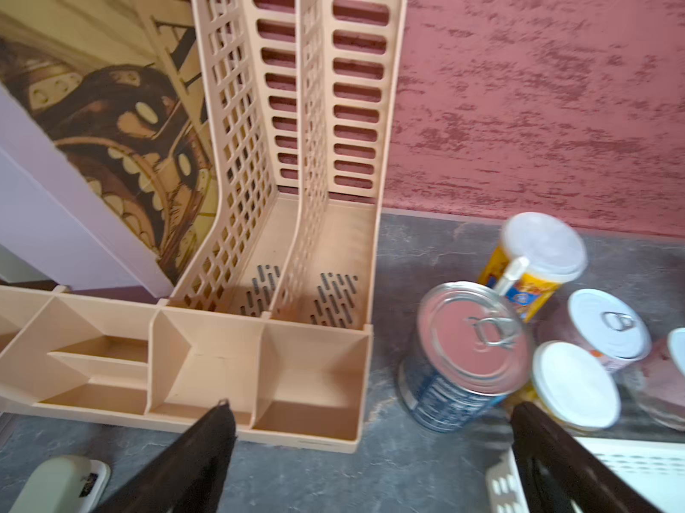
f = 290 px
how much to nudge the hand left or right for the beige file organizer at (260, 334)
My estimate is 8.4 cm left.
am i left of the yellow can at (536, 236)
(Y/N)
Y
How far does the TCP still need to travel forward to reach the level of the beige file organizer at (260, 334)?
About 10.5 cm, forward only.
lateral offset of the blue-labelled can at (468, 360) from the gripper fingers?
About 6.7 cm right.
How much reach is still needed along the approach axis to get level with the yellow can at (536, 236)?
15.6 cm or so.
